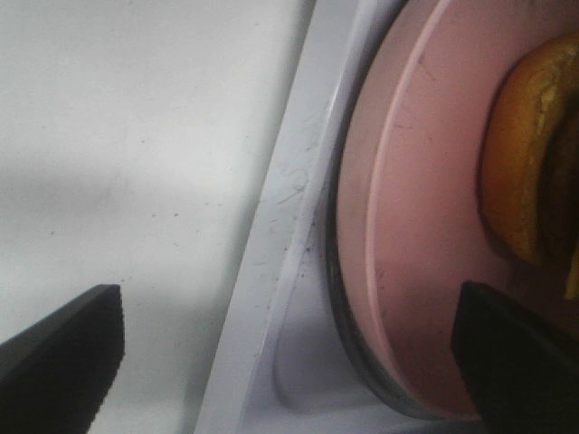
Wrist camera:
Q1. Give a pixel on the burger, and its distance along the optical axis in cm.
A1. (524,173), 19 cm

Q2. Where in the image do you see the plate, and how far from the camera (in cm)?
A2. (424,226), 20 cm

